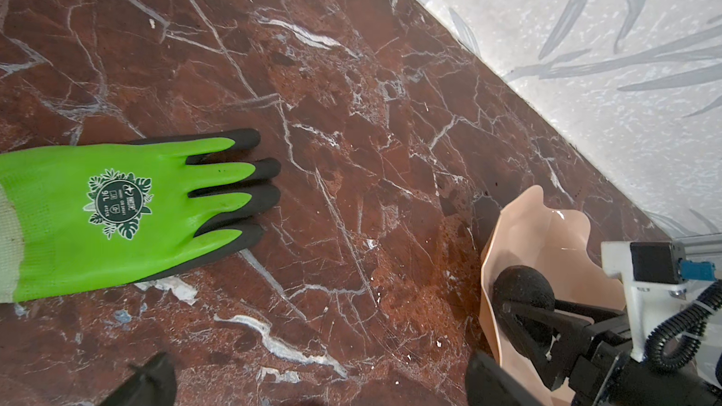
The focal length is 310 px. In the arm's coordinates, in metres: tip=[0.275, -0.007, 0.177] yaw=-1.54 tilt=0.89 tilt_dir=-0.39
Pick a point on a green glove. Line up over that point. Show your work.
Green glove: at (40, 222)
Going straight down, the gripper lands at: (216, 332)
Error right in the picture ≈ -0.117 m
Error up in the picture ≈ 0.066 m
Picture right, in the arm's axes = (cos(yaw), sin(yaw)) = (cos(-1.54), sin(-1.54)) = (0.031, -1.000)
Picture up, in the arm's axes = (-sin(yaw), cos(yaw)) = (1.000, 0.031)
Move = error right × picture right + error up × picture up = -0.117 × (0.031, -1.000) + 0.066 × (1.000, 0.031) = (0.062, 0.119) m
Goal = tip + move = (0.275, -0.007) + (0.062, 0.119) = (0.337, 0.112) m
Distance to move = √(0.062² + 0.119²) = 0.134 m
Lined up before moving (within 0.02 m)? 0.134 ≥ 0.02, so no
